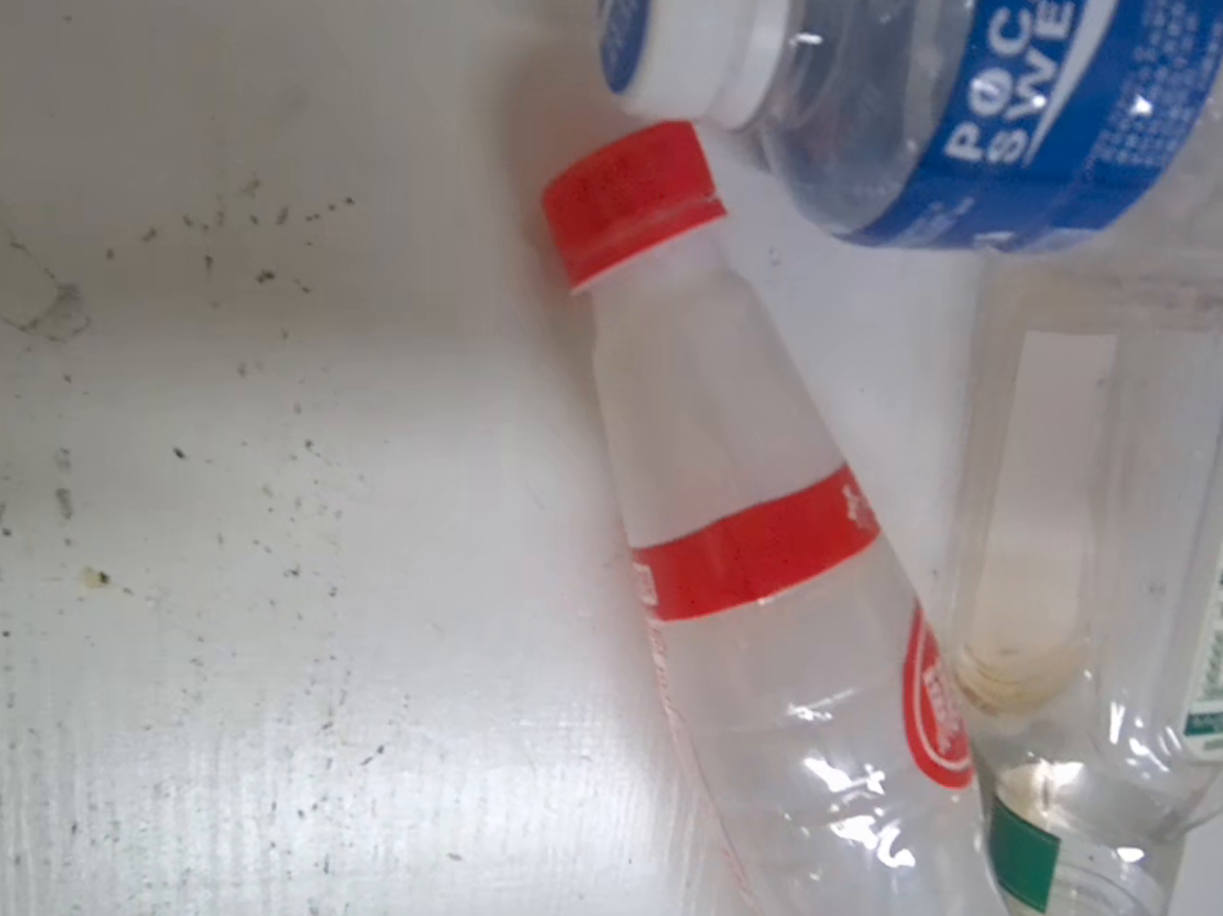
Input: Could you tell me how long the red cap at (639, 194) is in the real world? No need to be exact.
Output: 28 mm
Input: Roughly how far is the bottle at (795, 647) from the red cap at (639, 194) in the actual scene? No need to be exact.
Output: 75 mm
